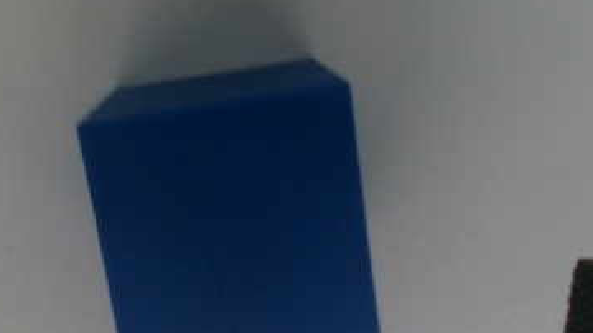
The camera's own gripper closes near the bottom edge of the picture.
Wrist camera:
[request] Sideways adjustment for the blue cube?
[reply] The lateral offset of the blue cube from the gripper fingertips is 0.6cm left.
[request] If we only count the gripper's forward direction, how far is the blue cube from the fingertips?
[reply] The forward distance from the fingertips along the tool axis to the blue cube is 2.2cm.
